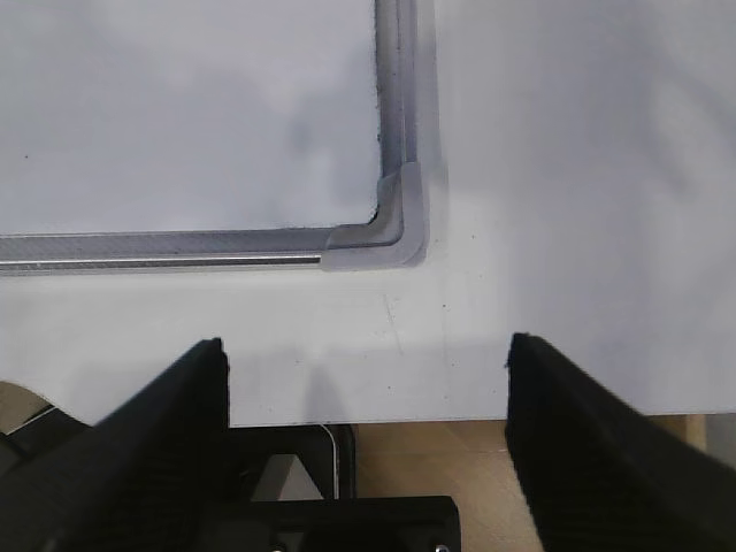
[INFO] point column 208, row 28 or point column 97, row 438 farther away: Point column 208, row 28.
[INFO] Euclidean distance point column 145, row 490 to point column 97, row 438: 0.010 m.
[INFO] point column 669, row 245 depth value: 0.269 m.
[INFO] point column 411, row 320 depth: 0.265 m.
[INFO] viewer distance to point column 680, row 314: 0.265 m.
[INFO] farther target (point column 145, row 490, point column 15, row 316): Point column 15, row 316.
[INFO] point column 411, row 320 ↔ point column 15, row 316 distance: 0.183 m.
